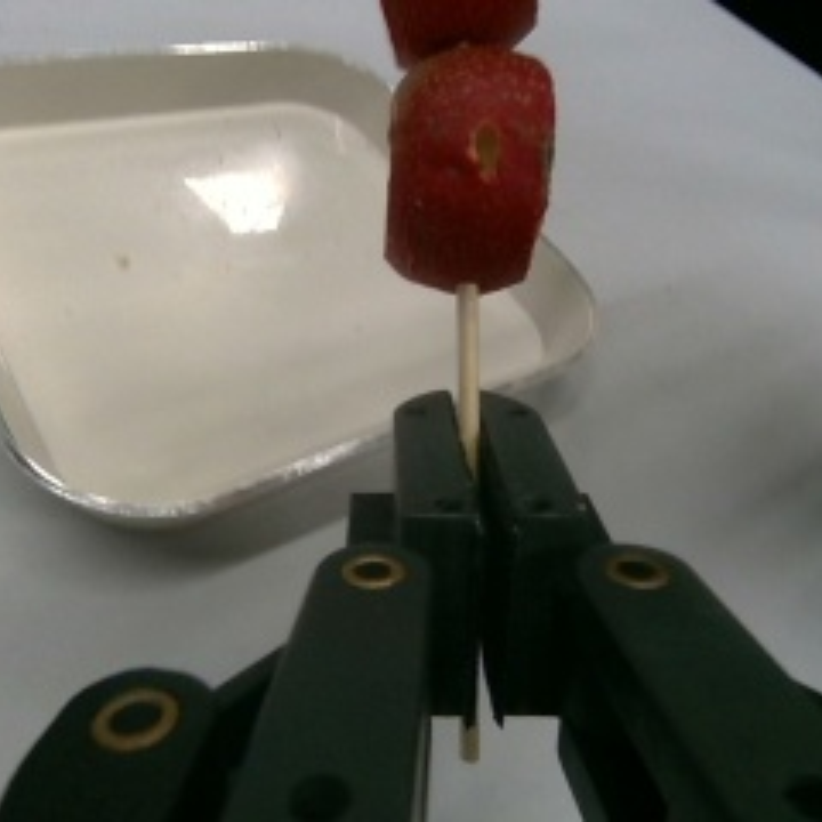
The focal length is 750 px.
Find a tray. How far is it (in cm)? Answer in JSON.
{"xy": [138, 193], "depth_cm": 20.6}
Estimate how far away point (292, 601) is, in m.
0.146
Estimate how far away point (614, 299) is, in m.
0.239
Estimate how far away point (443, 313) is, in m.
0.208
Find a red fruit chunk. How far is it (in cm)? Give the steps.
Location: (470, 128)
Edges: (463, 281), (477, 48)
Span in the image = √((477 − 463)² + (281 − 48)²) = 233 px
True span ≈ 2.3 cm
Distance = focal length × true span ÷ span in the image = 750 × 2.3 ÷ 233 = 7.4 cm
